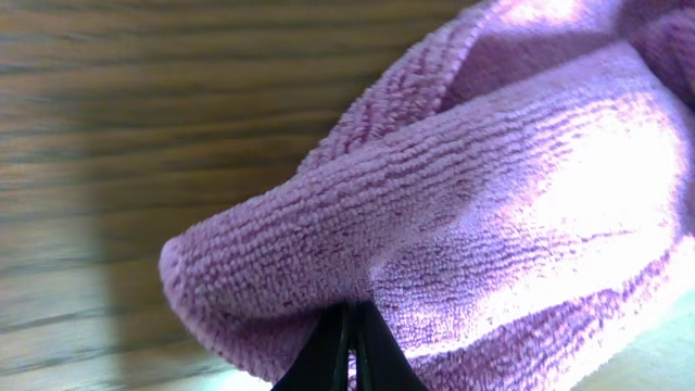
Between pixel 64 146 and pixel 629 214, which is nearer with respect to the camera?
pixel 64 146

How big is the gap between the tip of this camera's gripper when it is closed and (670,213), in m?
0.094

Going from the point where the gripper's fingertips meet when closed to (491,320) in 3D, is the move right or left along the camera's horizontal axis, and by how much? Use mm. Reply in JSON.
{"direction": "right", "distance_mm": 37}

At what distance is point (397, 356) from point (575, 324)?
62 millimetres

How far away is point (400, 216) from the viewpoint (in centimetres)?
7.6

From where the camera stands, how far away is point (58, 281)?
0.252 feet

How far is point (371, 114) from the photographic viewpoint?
0.081 m

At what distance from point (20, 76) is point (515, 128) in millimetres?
104

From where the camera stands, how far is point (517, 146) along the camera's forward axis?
8.1 centimetres

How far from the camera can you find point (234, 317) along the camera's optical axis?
0.072 metres

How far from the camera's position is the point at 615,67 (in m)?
0.087

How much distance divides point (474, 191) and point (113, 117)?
0.080m

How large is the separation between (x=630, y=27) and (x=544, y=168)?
4.9 cm

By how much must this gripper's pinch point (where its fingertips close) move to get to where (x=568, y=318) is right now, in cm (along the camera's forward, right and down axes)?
(0.0, 6.0, 0.0)

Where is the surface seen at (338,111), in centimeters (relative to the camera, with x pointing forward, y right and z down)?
(8.5, -0.3, -2.0)

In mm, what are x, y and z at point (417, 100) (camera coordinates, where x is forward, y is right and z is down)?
(80, 15, -22)

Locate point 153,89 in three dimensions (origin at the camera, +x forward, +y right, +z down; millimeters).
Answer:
(75, -42, -23)

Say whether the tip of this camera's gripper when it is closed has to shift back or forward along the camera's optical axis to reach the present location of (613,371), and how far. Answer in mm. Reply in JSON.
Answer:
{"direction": "forward", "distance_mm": 43}

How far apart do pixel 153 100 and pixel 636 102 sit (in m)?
0.115

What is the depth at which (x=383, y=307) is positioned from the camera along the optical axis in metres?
0.082

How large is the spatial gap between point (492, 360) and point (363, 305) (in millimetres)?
39

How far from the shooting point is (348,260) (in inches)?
2.97

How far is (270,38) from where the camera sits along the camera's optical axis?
8.0 cm
